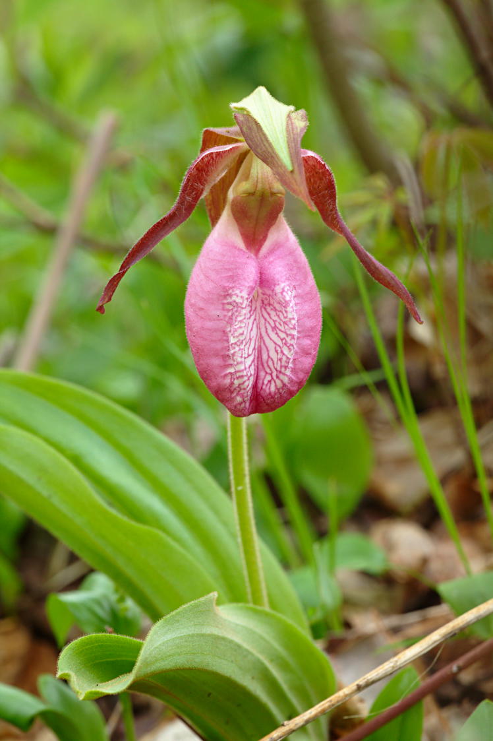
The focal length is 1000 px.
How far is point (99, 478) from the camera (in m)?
0.263
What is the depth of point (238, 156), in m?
0.231
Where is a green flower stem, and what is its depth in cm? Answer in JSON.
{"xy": [244, 511], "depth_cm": 24.0}
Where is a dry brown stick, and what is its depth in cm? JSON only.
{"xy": [64, 244], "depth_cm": 43.1}
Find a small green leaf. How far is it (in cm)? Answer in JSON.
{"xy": [331, 448], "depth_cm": 39.2}
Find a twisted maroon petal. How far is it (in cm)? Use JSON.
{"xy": [337, 223], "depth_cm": 22.4}
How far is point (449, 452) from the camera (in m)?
0.426
